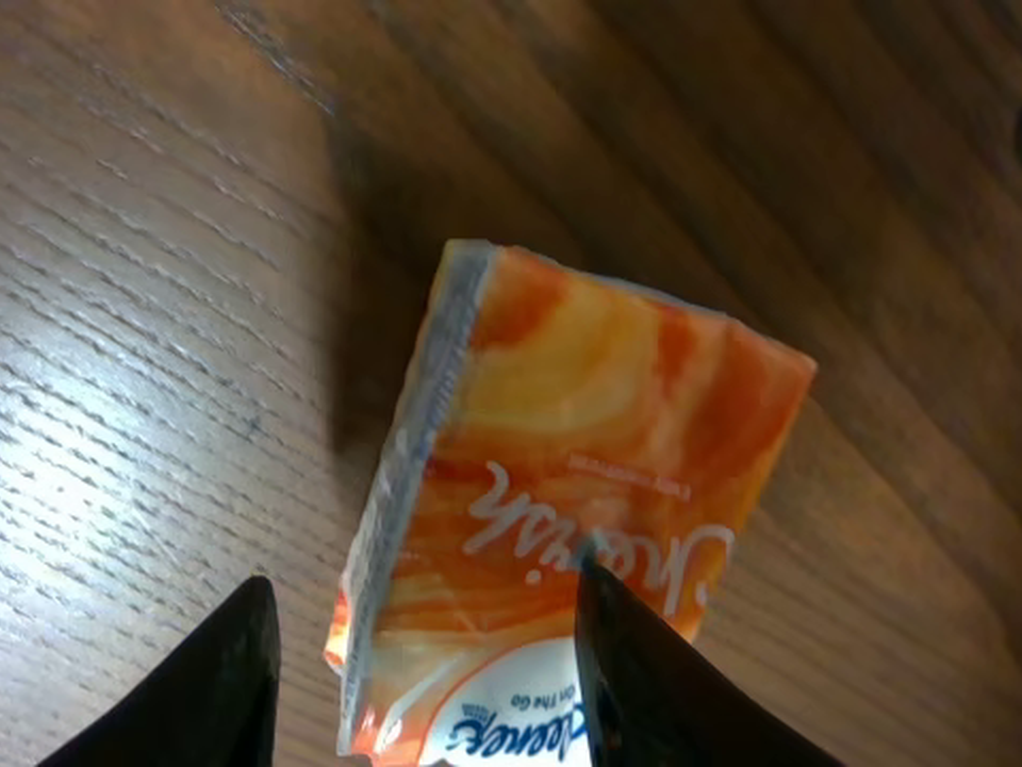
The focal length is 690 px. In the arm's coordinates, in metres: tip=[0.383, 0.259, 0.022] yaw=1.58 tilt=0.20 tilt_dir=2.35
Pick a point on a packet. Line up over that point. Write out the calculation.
Packet: pixel (597, 412)
Spot straight below the gripper: (411, 634)
Gap right in the image ~ 0.025 m
Gap up in the image ~ 0.030 m
Image right, in the arm's axes = (cos(yaw), sin(yaw)) = (cos(1.58), sin(1.58)) = (-0.009, 1.000)
Image up, in the arm's axes = (-sin(yaw), cos(yaw)) = (-1.000, -0.009)
Move = gap right * image right + gap up * image up = 0.025 * (-0.009, 1.000) + 0.030 * (-1.000, -0.009) = (-0.030, 0.025) m
Target = tip + move = (0.383, 0.259) + (-0.030, 0.025) = (0.353, 0.284) m
Length of the move = sqrt((-0.030)**2 + 0.025**2) = 0.039 m
Already lined up (within 0.02 m)? 0.039 >= 0.02, so no
